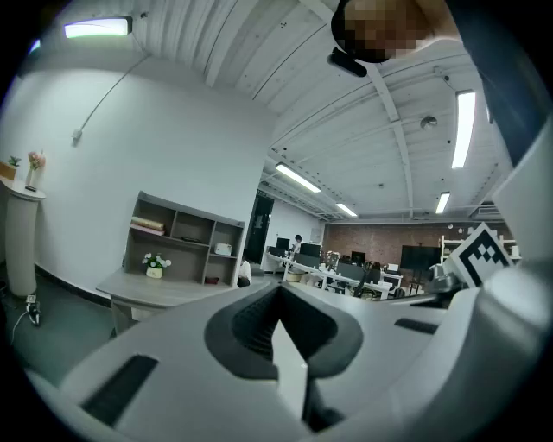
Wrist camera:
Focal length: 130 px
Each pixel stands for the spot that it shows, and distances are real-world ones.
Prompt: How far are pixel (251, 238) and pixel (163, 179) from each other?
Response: It comes to 3.79 metres.

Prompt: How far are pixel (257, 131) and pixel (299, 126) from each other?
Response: It comes to 0.70 metres.

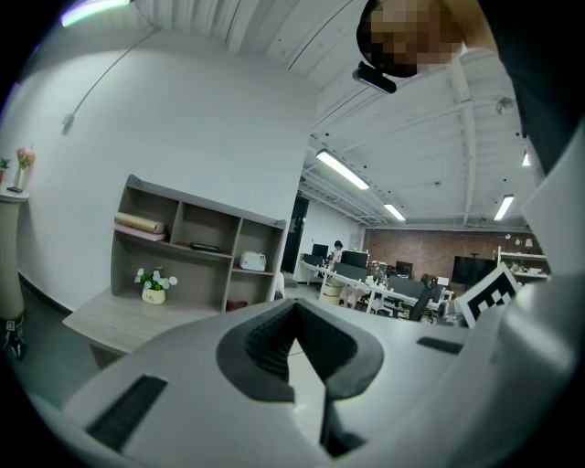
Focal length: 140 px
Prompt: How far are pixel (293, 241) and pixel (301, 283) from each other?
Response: It comes to 1.24 metres.

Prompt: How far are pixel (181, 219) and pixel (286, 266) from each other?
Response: It comes to 3.54 metres.

